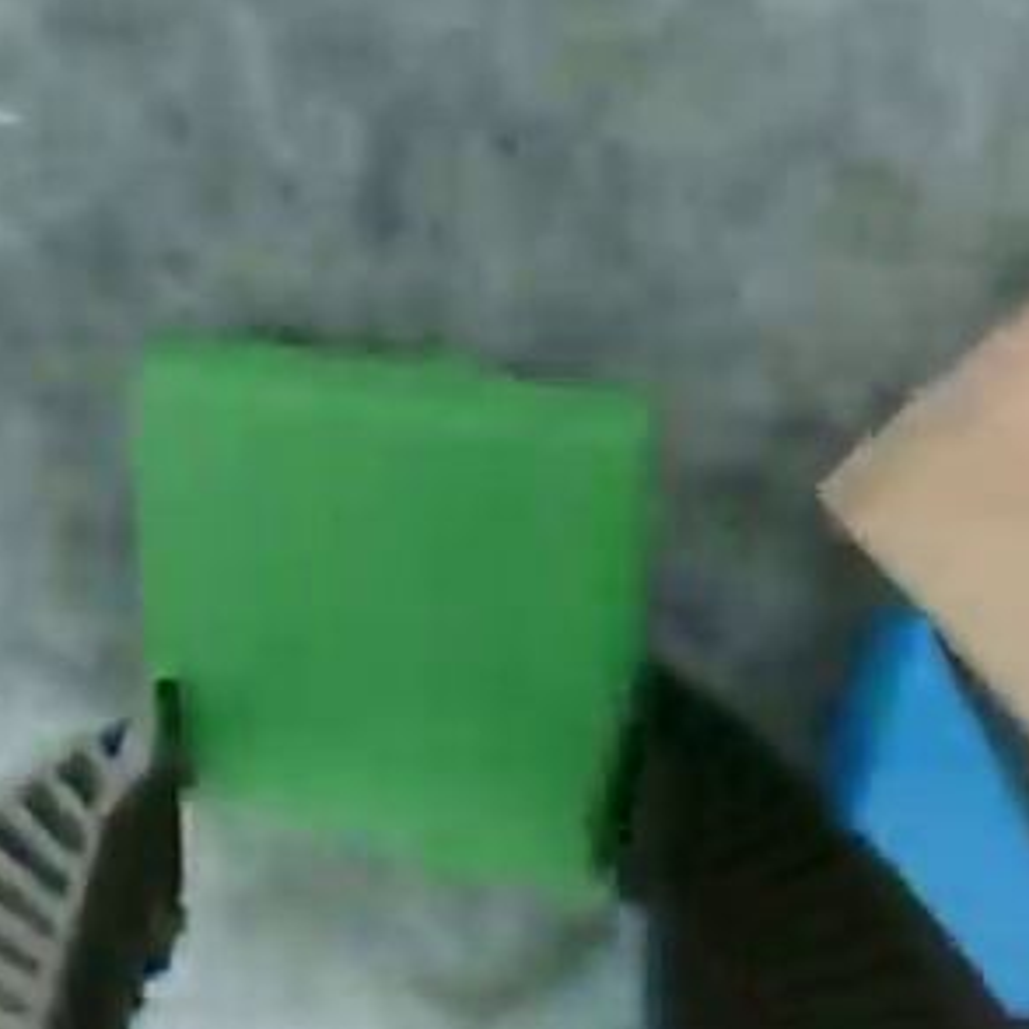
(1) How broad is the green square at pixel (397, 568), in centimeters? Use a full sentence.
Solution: The green square at pixel (397, 568) is approximately 3.5 cm in width.
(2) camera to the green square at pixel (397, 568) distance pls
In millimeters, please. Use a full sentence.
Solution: From where the picture was taken, the green square at pixel (397, 568) is about 106 mm away.
